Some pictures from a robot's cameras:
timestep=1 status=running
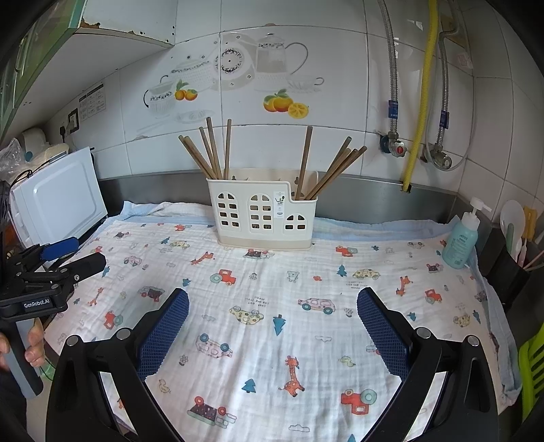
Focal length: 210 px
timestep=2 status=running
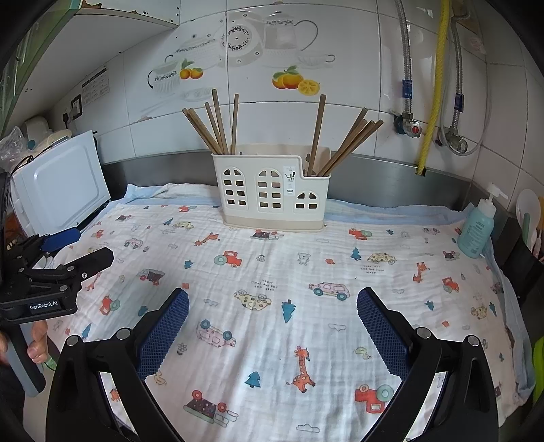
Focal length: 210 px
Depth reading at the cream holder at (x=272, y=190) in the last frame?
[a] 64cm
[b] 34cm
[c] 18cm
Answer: [b] 34cm
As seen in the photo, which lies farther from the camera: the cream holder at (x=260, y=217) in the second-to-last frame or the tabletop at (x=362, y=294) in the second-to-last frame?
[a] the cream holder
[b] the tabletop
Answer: [a] the cream holder
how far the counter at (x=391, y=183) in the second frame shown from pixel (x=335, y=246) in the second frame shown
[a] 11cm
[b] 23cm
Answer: [b] 23cm
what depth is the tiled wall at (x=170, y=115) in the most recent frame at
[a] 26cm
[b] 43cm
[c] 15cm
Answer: [b] 43cm
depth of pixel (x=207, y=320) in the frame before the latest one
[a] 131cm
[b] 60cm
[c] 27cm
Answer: [c] 27cm
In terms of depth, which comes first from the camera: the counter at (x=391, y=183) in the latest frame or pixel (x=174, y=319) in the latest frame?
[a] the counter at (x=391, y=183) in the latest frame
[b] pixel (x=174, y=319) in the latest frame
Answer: [b] pixel (x=174, y=319) in the latest frame
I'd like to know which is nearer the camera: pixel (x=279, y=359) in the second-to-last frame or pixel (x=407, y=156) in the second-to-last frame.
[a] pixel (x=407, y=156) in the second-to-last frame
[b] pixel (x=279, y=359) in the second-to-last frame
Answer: [b] pixel (x=279, y=359) in the second-to-last frame
